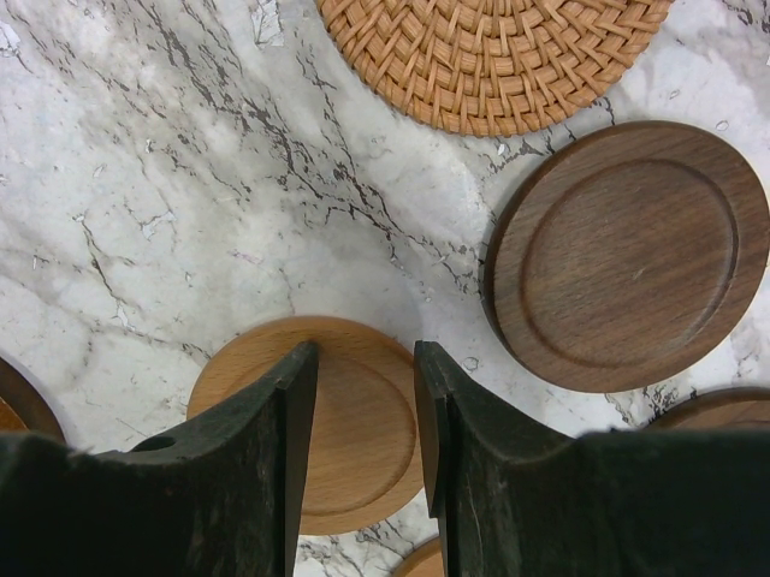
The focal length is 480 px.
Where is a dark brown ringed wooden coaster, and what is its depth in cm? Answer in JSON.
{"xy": [627, 259], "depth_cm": 14.7}
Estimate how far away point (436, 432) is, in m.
0.097
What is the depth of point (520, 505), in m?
0.052
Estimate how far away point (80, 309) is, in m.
0.151
